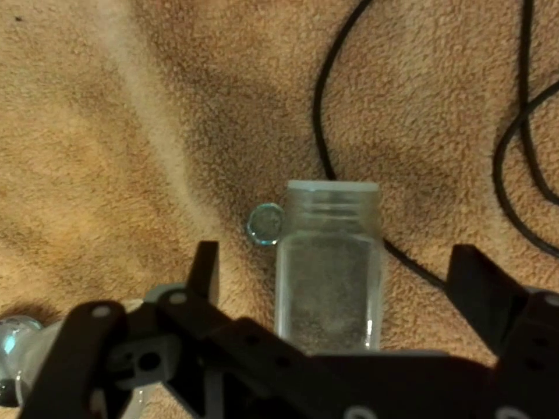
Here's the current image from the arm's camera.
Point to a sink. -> Not in view
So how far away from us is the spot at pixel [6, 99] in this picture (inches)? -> 8.5 inches
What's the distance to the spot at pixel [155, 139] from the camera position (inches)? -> 8.3 inches
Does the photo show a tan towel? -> Yes
